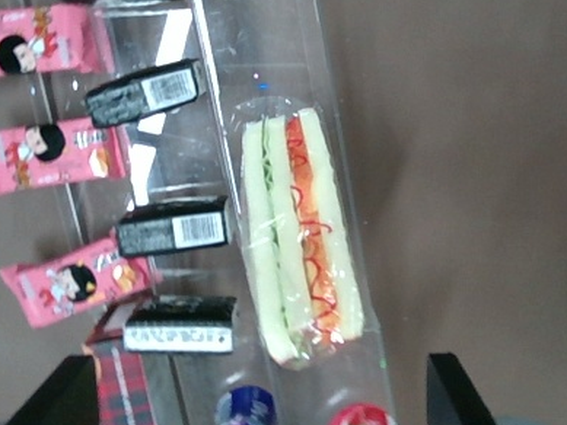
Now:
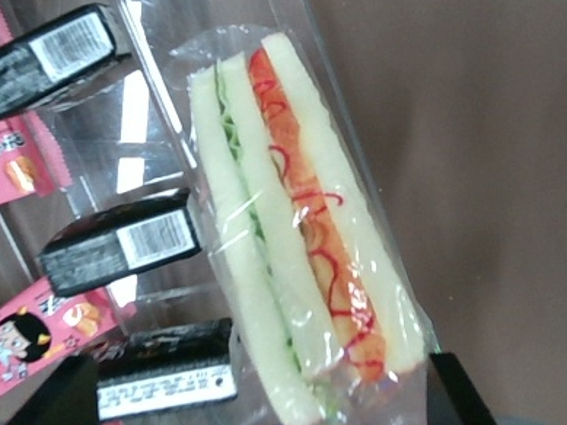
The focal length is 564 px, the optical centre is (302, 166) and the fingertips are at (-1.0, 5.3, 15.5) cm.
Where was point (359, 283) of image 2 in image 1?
[331, 282]
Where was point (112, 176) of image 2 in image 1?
[162, 176]
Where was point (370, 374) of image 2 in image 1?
[327, 337]
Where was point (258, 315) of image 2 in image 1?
[266, 290]
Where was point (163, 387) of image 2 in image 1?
[181, 335]
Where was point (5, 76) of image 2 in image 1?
[120, 100]
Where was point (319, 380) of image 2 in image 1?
[297, 334]
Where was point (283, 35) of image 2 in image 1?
[313, 110]
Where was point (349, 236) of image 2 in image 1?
[330, 253]
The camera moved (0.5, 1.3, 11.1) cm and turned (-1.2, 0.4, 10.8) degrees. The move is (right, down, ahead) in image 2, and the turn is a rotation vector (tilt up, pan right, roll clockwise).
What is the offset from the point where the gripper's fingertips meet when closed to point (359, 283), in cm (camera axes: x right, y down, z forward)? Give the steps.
Same point in image 1: (331, 282)
Lens distortion: small
With the camera's turn undone = (331, 282) rotated by (1.2, -0.4, -10.8) degrees = (347, 263)
Parallax in y = 263 - 283 = -20 px
Pixels from centre = 263 - 166 = 97 px
Depth = (focal length * move down - pixels from centre * move ahead) / parallax = (564 * 1.3 - 97 * 11.1) / (-20) = (733.2 - 1076.7) / (-20) = -343.5 / (-20) = 17.2 cm
Right of the camera = (x - centre x) * depth / focal length = (359 - 302) * 17.2 / 564 = 1.7 cm
Down from the camera = (y - centre y) * depth / focal length = (283 - 166) * 17.2 / 564 = 3.6 cm
Offset = (right, down, depth) - fingertips = (1.7, 3.6, 17.2) - (-1.0, 5.3, 15.5) = (2.7, -1.7, 1.7) cm
Between the fingers? no
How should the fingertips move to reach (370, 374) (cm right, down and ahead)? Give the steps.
Same point in image 1: (327, 337)
Lens distortion: small
With the camera's turn undone = (327, 337) rotated by (1.2, -0.4, -10.8) degrees = (353, 317)
Parallax in y = 317 - 374 = -57 px
Pixels from centre = 317 - 166 = 151 px
Depth = (focal length * move down - pixels from centre * move ahead) / parallax = (564 * 1.3 - 151 * 11.1) / (-57) = (733.2 - 1676.1) / (-57) = -942.9 / (-57) = 16.5 cm
Right of the camera = (x - centre x) * depth / focal length = (370 - 302) * 16.5 / 564 = 2.0 cm
Down from the camera = (y - centre y) * depth / focal length = (374 - 166) * 16.5 / 564 = 6.1 cm
Offset = (right, down, depth) - fingertips = (2.0, 6.1, 16.5) - (-1.0, 5.3, 15.5) = (3.0, 0.8, 1.0) cm
Between the fingers? maybe
